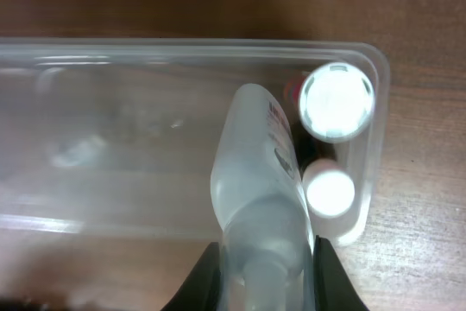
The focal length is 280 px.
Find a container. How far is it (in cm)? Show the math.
Position in the image: (101, 111)
Edge pixels: (179, 242), (182, 40)
Apparent size = sqrt((182 - 179)^2 + (242 - 40)^2) = 202 px
Physical size: about 22.0 cm
Depth = focal length * physical size / apparent size = 280 * 22.0 / 202 = 30.5 cm
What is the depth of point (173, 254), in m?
0.332
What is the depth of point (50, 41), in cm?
27.5
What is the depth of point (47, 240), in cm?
34.2
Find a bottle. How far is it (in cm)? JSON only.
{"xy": [258, 201], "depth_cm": 9.1}
